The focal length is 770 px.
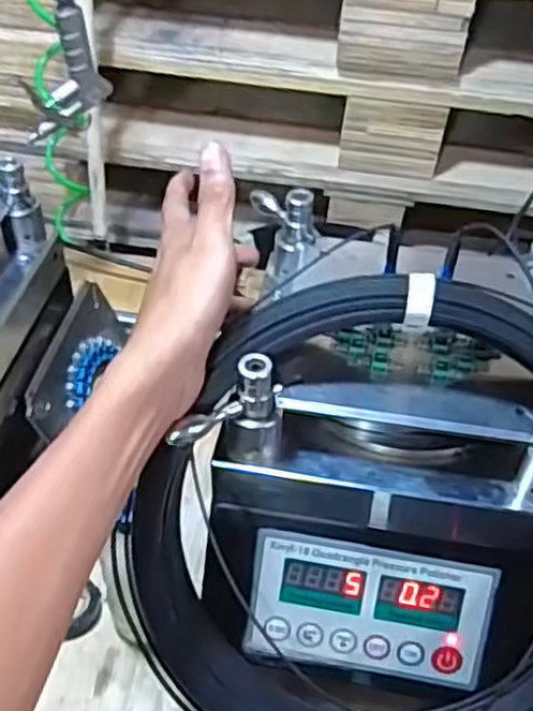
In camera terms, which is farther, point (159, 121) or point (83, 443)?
point (159, 121)

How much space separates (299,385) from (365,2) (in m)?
0.574

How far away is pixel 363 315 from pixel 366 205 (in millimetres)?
606

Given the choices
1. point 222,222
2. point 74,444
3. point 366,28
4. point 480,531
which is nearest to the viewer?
point 74,444

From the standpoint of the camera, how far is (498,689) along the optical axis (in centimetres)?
46.1

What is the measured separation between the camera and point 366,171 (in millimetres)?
983

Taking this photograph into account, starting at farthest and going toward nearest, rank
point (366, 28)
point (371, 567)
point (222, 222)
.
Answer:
point (366, 28) > point (371, 567) > point (222, 222)

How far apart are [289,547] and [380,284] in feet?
0.582

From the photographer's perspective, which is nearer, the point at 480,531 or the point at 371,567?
the point at 371,567

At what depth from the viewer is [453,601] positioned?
47.9 cm

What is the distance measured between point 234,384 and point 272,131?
2.323 feet

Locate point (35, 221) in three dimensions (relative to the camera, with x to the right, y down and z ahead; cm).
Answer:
(-18.2, -10.4, 61.3)

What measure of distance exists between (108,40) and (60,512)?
75.0cm

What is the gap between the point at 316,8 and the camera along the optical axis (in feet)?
3.531

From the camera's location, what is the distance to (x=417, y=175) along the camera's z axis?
983 millimetres

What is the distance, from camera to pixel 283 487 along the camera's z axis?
0.645 m

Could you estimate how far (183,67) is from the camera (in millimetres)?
946

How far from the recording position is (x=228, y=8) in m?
1.116

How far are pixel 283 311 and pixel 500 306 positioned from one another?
119 millimetres

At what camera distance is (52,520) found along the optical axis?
333mm

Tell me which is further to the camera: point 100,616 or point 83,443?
point 100,616

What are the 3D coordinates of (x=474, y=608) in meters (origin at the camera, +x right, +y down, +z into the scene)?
(0.132, 0.161, 0.477)

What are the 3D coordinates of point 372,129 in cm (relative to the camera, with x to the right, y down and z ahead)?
(12.6, -26.8, 95.1)
